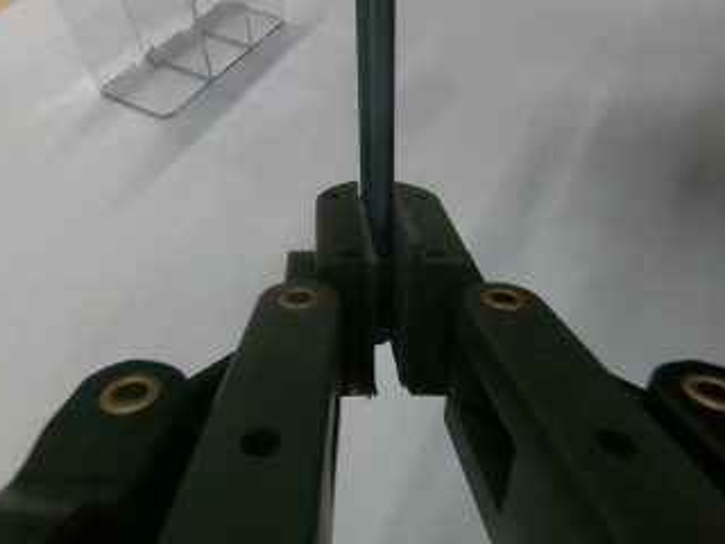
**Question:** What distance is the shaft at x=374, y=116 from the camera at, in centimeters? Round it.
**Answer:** About 9 cm.

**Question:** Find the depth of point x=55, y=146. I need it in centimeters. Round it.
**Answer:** It's 27 cm away.

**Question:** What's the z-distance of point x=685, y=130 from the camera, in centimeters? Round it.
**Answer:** Its depth is about 29 cm.

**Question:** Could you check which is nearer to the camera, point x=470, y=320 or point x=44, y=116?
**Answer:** Point x=470, y=320 is closer to the camera.

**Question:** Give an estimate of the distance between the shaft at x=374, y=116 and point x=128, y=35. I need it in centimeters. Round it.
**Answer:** They're about 23 cm apart.

